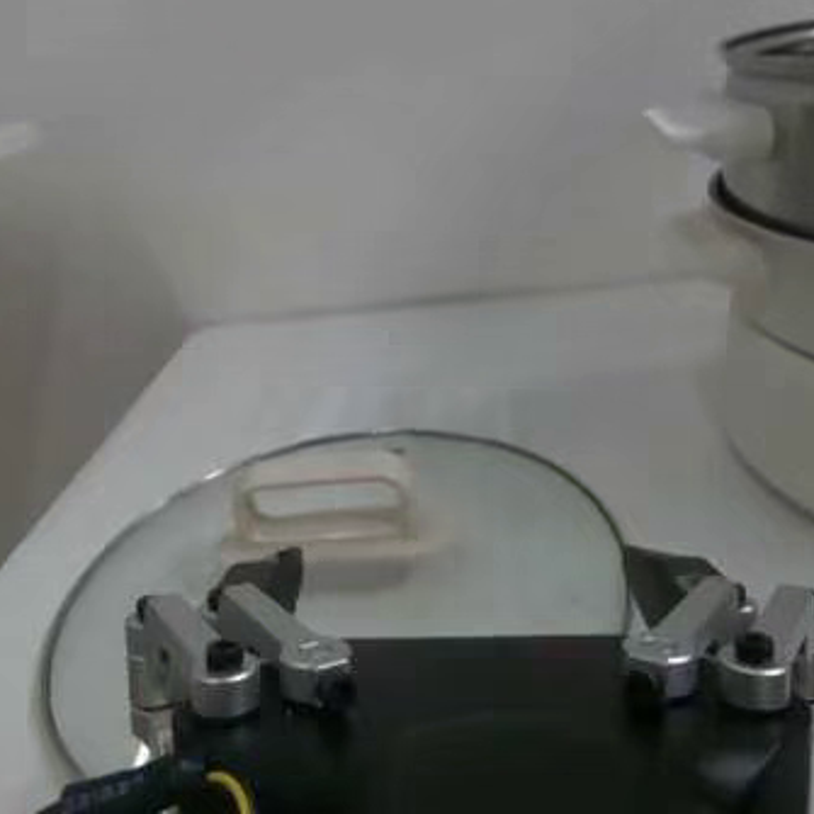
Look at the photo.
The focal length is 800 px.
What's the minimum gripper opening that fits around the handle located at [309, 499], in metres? approx. 0.042 metres
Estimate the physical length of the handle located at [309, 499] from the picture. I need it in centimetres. approx. 8.5 centimetres
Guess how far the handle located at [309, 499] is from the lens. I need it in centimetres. approx. 38.5 centimetres
